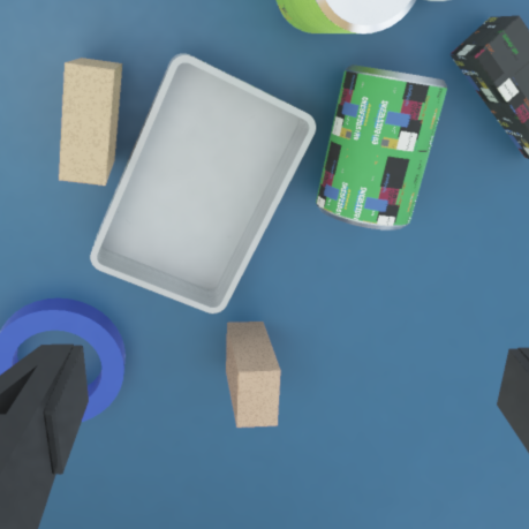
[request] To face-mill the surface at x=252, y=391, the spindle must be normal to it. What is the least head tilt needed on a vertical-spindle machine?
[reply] 0°
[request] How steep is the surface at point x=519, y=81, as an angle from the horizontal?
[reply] 0°
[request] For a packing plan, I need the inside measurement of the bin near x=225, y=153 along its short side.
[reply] 11 cm
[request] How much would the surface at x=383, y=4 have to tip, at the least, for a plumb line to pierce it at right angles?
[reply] 0°
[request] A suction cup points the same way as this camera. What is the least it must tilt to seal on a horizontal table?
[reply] 23°
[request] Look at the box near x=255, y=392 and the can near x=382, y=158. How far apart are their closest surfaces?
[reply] 12 cm
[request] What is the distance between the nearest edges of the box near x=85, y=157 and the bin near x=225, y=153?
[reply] 1 cm
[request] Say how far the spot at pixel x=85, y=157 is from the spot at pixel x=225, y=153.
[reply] 13 cm
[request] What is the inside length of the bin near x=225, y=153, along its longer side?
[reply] 16 cm
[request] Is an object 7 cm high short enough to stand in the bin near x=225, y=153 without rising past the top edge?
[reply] nope
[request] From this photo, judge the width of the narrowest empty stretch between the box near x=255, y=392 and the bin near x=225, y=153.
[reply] 3 cm
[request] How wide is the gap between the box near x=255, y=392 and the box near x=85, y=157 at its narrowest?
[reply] 17 cm
